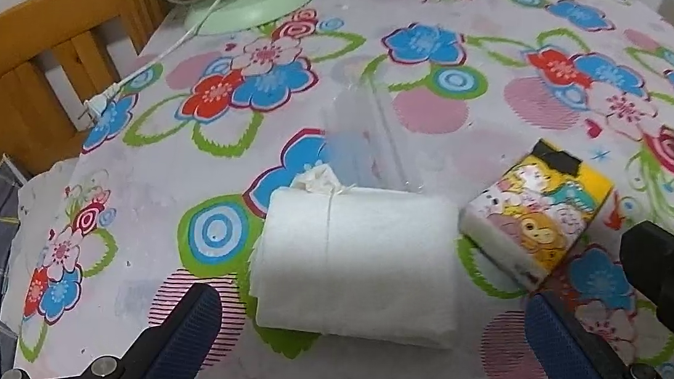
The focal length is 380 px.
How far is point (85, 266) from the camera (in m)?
0.188
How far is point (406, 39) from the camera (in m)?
0.335
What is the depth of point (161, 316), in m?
0.168
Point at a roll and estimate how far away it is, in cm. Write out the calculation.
Position in the image: (358, 262)
Opposite edges: (254, 250), (456, 273)
Span in the image = √((456 − 254)² + (273 − 250)²) = 203 px
Real span ≈ 9.0 cm
Distance from the camera = focal length × real span / span in the image = 380 × 9.0 / 203 = 16.8 cm
